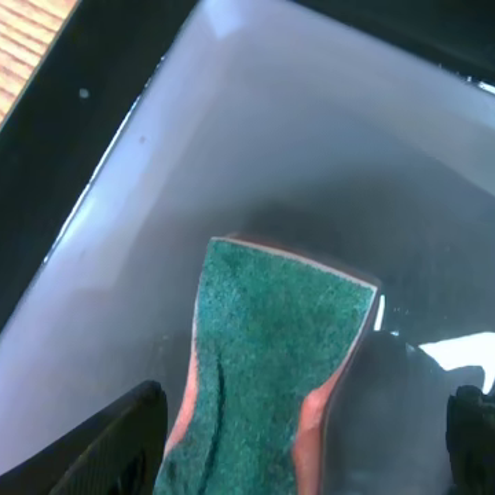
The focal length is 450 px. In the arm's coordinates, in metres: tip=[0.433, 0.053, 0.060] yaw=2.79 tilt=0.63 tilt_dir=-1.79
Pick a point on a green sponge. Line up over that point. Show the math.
Green sponge: pixel (283, 308)
Spot straight below the gripper: (316, 384)
Gap right in the image: about -0.010 m
Gap up in the image: about 0.022 m
Image right, in the arm's axes = (cos(yaw), sin(yaw)) = (cos(2.79), sin(2.79)) = (-0.939, 0.344)
Image up, in the arm's axes = (-sin(yaw), cos(yaw)) = (-0.344, -0.939)
Move = gap right * image right + gap up * image up = -0.010 * (-0.939, 0.344) + 0.022 * (-0.344, -0.939) = (0.002, -0.024) m
Goal = tip + move = (0.433, 0.053) + (0.002, -0.024) = (0.435, 0.029) m
Length of the move = sqrt(0.002^2 + (-0.024)^2) = 0.024 m
Lined up before moving (within 0.02 m)? 0.024 >= 0.02, so no
